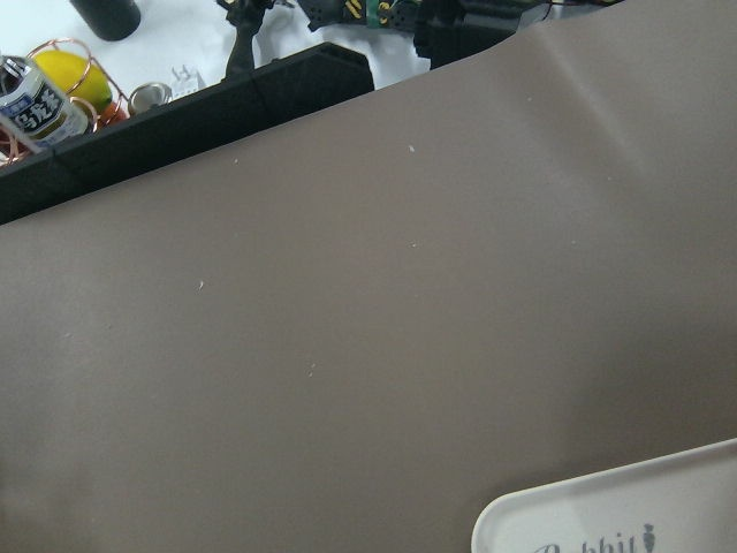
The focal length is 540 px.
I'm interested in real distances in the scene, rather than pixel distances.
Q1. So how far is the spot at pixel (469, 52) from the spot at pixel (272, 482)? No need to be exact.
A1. ~0.43 metres.

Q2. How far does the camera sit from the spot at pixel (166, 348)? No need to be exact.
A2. ~0.43 metres.

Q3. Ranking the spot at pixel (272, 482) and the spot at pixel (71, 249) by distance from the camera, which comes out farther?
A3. The spot at pixel (71, 249).

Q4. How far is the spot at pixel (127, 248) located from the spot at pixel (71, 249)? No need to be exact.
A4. ~0.05 metres.

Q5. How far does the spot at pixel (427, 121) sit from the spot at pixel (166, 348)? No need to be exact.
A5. ~0.30 metres.

